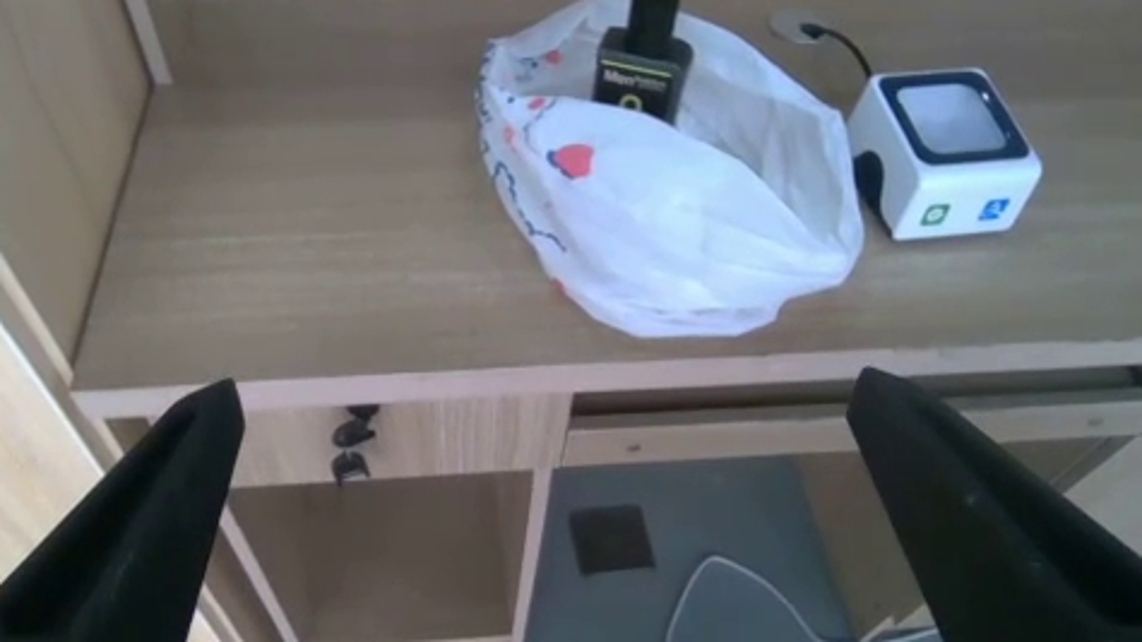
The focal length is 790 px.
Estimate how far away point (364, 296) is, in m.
0.511
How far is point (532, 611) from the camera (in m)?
1.087
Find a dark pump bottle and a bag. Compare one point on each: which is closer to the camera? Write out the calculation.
Dark pump bottle: pixel (643, 56), depth ~ 50.7 cm
Bag: pixel (691, 224), depth ~ 44.1 cm
Depths: 44.1 < 50.7
Closer: bag
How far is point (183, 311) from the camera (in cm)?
50.2
